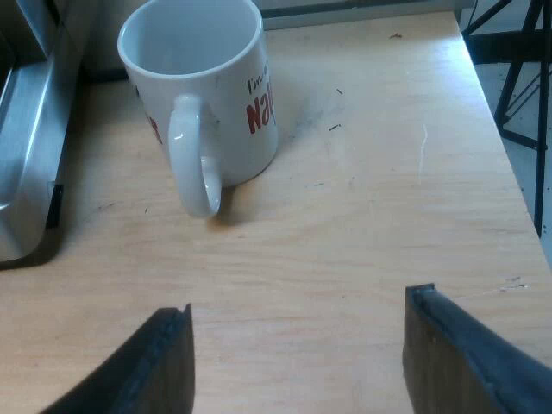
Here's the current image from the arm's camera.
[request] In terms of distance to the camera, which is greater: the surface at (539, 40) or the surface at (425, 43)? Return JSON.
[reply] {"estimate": "surface at (539, 40)"}
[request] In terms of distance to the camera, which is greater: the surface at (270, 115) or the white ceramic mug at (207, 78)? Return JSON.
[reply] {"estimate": "surface at (270, 115)"}
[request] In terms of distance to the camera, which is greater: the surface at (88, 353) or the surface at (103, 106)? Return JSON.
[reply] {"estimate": "surface at (103, 106)"}
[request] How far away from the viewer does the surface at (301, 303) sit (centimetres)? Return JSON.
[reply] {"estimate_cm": 29.5}
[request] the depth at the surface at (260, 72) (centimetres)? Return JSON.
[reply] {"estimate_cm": 29.5}
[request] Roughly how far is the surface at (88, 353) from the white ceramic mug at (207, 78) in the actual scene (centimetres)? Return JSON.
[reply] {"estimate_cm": 16.1}
